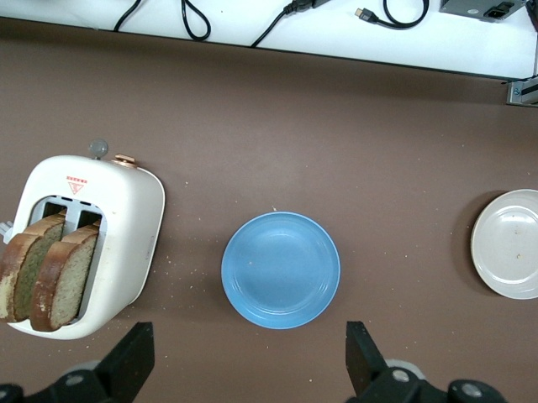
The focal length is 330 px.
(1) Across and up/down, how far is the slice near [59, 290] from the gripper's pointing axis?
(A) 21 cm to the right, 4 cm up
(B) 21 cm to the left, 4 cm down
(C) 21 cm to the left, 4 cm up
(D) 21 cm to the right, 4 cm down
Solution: B
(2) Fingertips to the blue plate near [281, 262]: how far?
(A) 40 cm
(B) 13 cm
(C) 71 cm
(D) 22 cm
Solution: A
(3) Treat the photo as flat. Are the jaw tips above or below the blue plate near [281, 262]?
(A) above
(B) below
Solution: B
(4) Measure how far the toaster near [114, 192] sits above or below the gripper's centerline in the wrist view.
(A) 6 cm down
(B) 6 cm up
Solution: B
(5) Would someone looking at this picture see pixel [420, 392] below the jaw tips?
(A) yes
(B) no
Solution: A
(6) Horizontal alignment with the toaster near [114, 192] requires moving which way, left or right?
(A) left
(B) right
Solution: A
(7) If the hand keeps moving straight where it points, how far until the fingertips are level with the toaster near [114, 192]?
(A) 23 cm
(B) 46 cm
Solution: A
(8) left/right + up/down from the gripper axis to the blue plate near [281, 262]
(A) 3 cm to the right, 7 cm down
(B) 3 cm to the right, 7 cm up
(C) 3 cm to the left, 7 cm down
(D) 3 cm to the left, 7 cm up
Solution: A
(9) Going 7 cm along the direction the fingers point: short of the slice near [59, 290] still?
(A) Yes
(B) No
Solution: A
